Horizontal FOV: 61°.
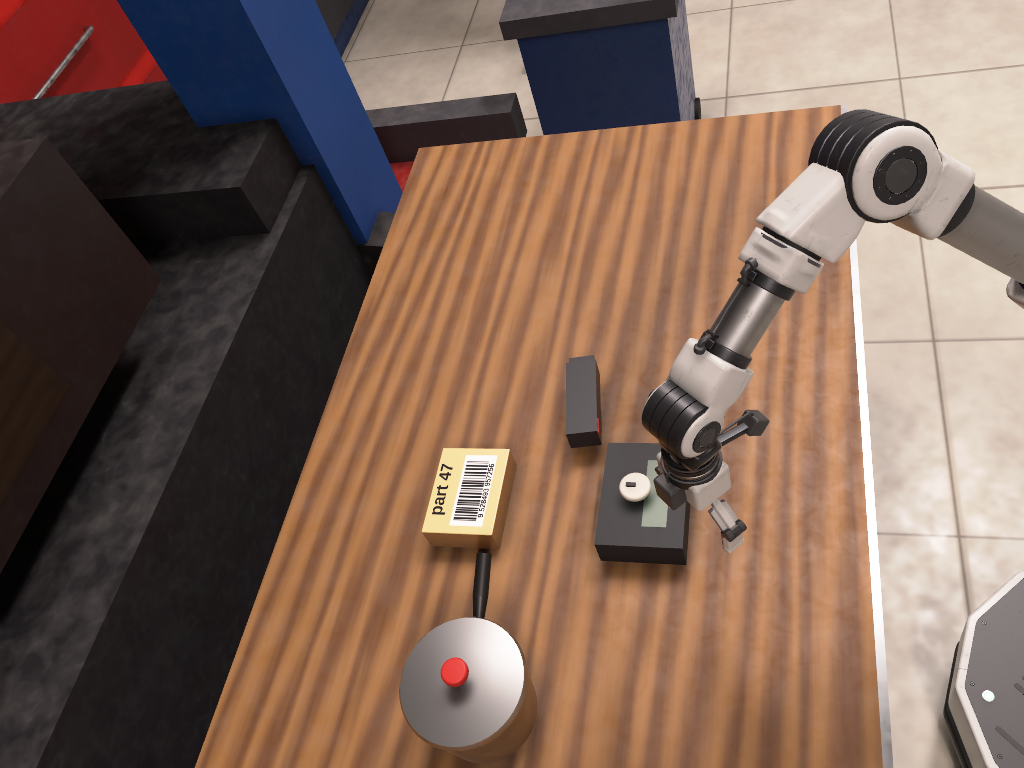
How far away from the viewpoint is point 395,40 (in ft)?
13.736

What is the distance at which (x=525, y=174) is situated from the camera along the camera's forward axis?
1958 millimetres

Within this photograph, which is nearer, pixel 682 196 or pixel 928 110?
pixel 682 196

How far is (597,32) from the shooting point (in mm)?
2563

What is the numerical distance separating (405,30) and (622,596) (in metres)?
3.616

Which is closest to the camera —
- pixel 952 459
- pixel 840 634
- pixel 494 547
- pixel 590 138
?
pixel 840 634

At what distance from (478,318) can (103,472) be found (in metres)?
0.741

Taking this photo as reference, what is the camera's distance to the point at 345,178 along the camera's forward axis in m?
2.061

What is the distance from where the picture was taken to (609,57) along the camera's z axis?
103.25 inches

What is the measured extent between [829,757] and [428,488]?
739 mm

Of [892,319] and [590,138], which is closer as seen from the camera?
[590,138]

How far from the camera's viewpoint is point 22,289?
1.349 m

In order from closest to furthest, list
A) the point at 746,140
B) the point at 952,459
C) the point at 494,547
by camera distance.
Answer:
the point at 494,547
the point at 746,140
the point at 952,459

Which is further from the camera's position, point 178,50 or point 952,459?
point 952,459

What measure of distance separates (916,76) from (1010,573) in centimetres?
189.5

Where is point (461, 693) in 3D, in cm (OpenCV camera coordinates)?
(-6.5, 40.1, 113.4)

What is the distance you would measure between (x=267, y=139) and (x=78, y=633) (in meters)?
1.048

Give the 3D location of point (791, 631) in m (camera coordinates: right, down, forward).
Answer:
(0.386, 0.342, 1.207)

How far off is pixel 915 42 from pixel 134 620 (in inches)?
125.88

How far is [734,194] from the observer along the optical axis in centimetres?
175.1

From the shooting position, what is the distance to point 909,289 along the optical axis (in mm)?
2548

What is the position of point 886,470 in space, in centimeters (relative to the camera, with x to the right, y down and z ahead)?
(95.4, 22.0, 222.8)

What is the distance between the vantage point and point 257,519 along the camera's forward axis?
1760 millimetres
